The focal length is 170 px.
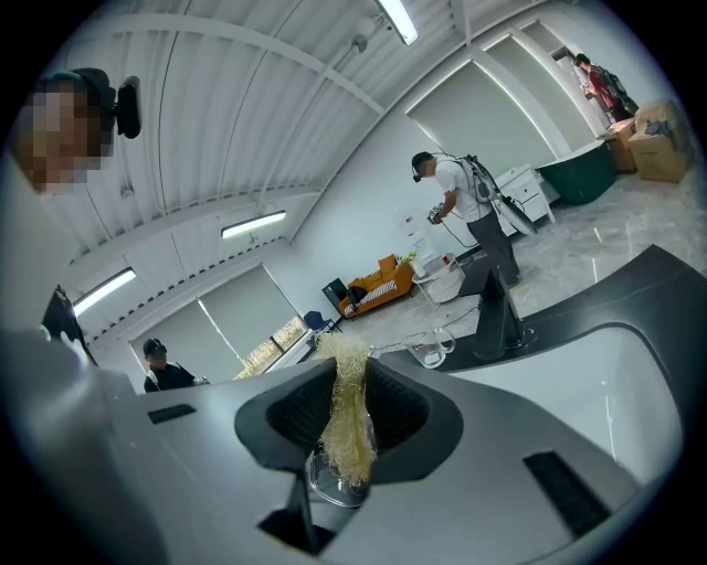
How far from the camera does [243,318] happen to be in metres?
3.218

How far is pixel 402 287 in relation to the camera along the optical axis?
2.648m

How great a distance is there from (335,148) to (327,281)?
10.145 feet

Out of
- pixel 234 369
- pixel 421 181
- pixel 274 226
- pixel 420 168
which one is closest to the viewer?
pixel 420 168

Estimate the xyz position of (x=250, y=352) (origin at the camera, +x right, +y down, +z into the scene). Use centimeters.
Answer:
(-216.0, 156.3, 305.1)

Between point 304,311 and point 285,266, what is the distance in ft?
4.187

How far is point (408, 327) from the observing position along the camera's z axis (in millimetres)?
2008

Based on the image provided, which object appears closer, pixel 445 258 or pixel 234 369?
pixel 445 258

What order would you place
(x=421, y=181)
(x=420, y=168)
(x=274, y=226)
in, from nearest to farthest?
(x=420, y=168), (x=421, y=181), (x=274, y=226)

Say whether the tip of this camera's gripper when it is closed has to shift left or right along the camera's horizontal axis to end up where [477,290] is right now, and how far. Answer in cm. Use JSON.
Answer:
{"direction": "right", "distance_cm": 17.8}

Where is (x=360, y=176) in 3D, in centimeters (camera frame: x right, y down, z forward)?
(15.3, -187.2, 274.7)

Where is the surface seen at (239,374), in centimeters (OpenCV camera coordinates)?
(-230.3, 195.4, 274.5)

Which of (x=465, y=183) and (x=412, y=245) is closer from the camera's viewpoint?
(x=465, y=183)

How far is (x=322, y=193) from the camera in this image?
3329mm

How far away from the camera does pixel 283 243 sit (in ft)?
14.273

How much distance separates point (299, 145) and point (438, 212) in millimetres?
2062

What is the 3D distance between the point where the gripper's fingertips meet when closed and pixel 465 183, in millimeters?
1516

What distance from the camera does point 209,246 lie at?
92.77 inches

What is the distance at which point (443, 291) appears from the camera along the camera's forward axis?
1.783m

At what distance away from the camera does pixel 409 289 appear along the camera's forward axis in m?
2.717

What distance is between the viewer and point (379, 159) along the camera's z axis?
244.8 centimetres

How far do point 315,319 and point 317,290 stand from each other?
104.1 cm

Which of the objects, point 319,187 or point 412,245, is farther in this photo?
point 319,187

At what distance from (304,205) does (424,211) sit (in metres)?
2.587

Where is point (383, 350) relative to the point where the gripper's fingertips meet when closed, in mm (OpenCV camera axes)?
(392, 819, 1817)

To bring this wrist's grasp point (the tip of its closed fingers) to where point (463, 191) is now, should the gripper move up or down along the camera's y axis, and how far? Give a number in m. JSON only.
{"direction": "up", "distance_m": 0.746}

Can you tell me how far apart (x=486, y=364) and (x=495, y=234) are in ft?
4.510
